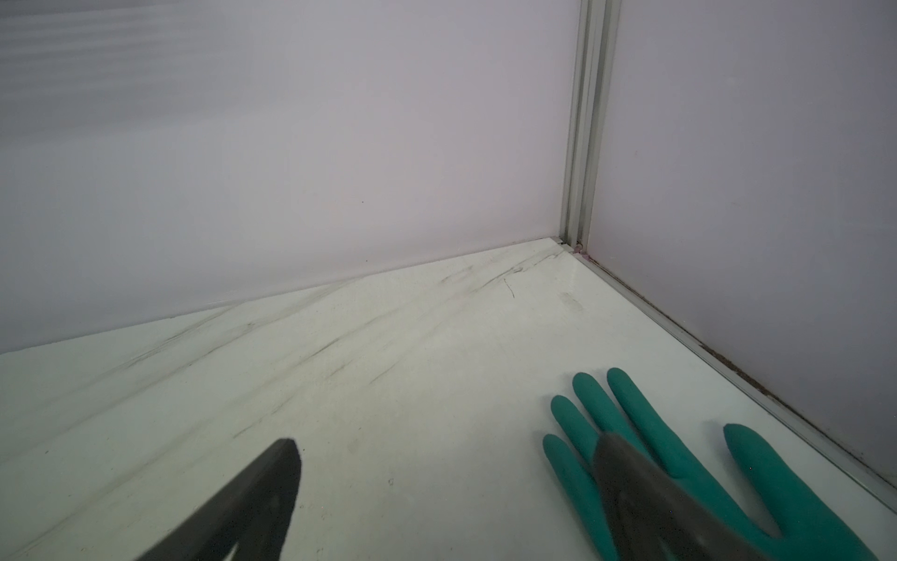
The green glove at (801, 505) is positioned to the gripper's right.
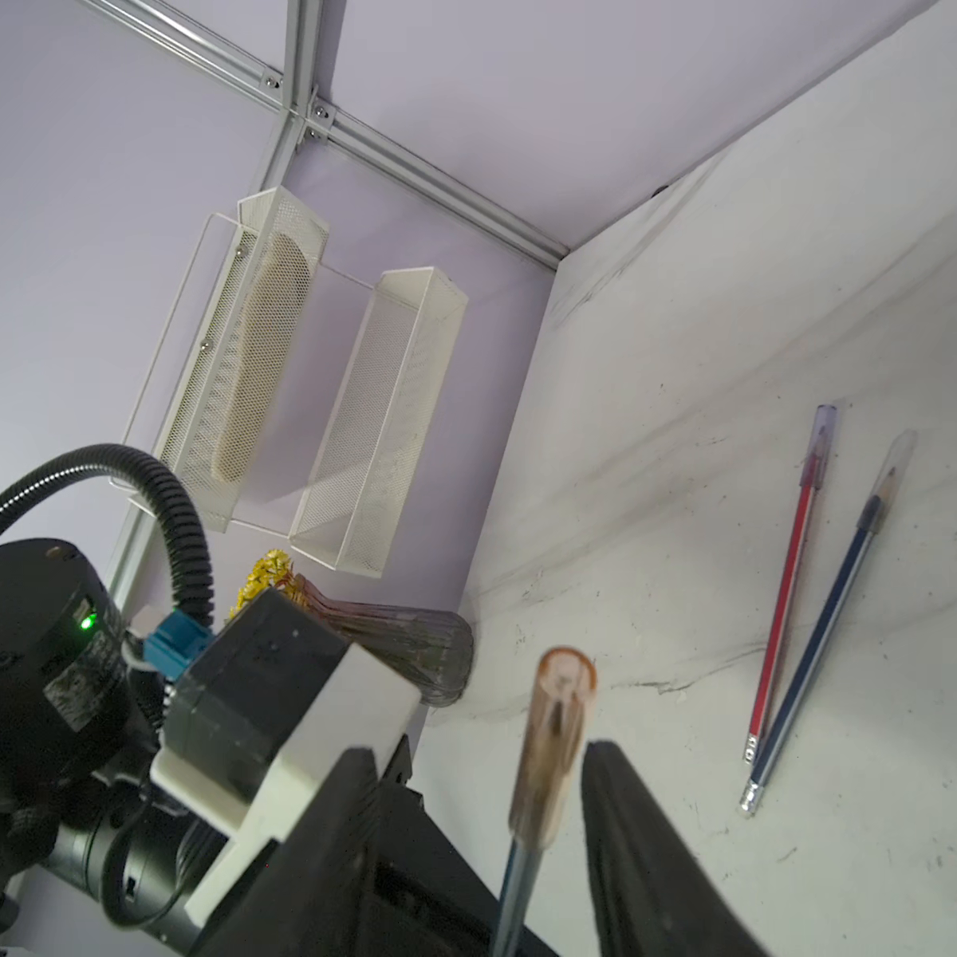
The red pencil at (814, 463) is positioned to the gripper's right.
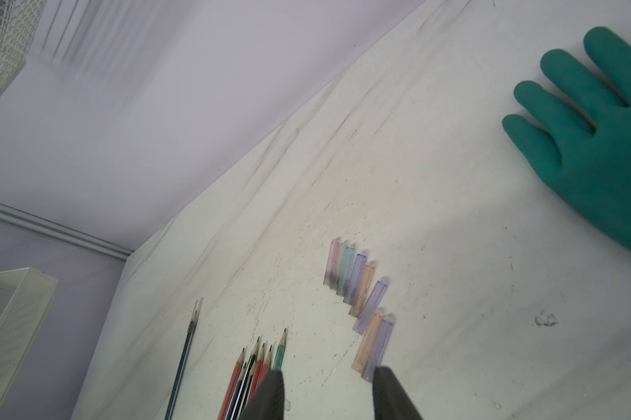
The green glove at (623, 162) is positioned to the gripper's right.
